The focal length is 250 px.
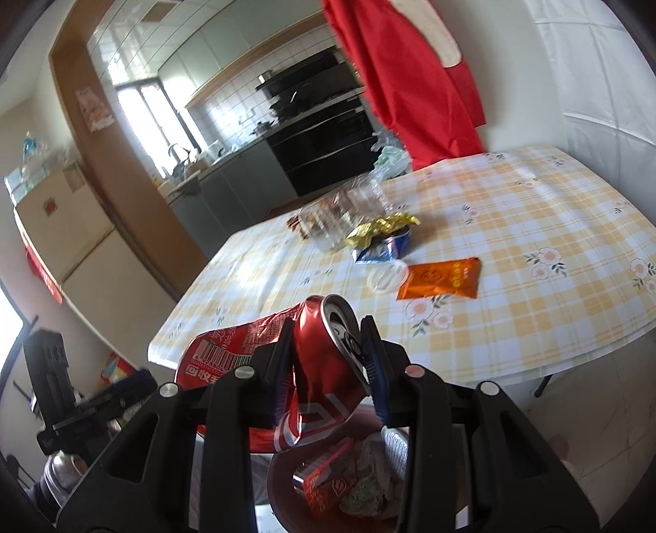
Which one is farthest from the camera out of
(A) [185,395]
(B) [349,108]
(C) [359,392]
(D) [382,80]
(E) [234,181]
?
(E) [234,181]

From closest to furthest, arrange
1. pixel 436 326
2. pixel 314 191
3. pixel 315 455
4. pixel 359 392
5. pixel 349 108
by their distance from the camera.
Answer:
pixel 359 392 < pixel 436 326 < pixel 315 455 < pixel 349 108 < pixel 314 191

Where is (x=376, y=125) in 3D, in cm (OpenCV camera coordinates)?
(38.2, -108.5, 176.6)

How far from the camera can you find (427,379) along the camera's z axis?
70 mm

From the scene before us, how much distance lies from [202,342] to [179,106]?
316.6cm

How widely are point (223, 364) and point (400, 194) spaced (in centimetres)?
56.6

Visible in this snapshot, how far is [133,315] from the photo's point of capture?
103.0 centimetres

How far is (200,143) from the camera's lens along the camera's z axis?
8.249ft

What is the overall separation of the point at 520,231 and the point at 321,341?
38.6cm

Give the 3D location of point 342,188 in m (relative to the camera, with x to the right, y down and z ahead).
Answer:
(0.029, -0.160, 0.530)

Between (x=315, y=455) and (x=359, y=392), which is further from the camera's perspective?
(x=315, y=455)

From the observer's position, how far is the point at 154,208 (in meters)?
1.192

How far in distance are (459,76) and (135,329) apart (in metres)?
1.677

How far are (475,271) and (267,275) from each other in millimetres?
434

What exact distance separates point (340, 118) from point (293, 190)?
2.708 ft

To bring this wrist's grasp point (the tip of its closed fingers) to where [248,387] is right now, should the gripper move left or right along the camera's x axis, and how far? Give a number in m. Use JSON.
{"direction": "left", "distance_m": 0.026}

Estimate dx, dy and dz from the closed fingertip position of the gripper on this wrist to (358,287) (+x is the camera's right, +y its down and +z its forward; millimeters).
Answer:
(47, 3, 276)

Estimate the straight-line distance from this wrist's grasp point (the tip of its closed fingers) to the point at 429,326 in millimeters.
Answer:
205

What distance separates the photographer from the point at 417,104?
51.9 cm

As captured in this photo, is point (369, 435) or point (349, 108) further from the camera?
point (349, 108)

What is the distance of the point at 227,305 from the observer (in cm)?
55.1

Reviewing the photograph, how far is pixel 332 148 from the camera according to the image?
2.001 m

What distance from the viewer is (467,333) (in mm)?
253

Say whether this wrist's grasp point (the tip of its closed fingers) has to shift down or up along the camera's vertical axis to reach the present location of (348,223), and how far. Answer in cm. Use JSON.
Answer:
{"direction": "up", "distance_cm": 12.0}

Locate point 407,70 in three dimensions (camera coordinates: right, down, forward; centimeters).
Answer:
(19.3, -47.1, 46.5)

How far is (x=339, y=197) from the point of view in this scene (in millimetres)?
530

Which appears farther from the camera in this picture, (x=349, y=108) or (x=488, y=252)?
(x=349, y=108)
